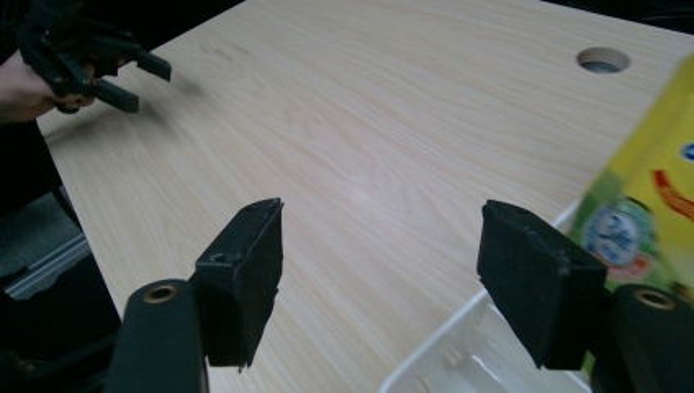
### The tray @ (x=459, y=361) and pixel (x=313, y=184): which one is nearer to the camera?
the tray @ (x=459, y=361)

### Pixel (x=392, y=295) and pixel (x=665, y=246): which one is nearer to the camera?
pixel (x=665, y=246)

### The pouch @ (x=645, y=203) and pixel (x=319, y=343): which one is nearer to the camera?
the pouch @ (x=645, y=203)

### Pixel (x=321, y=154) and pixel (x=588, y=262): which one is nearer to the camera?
pixel (x=588, y=262)

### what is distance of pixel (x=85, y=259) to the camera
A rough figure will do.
~450 millimetres

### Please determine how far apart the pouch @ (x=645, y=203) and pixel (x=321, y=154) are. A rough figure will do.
~268 millimetres

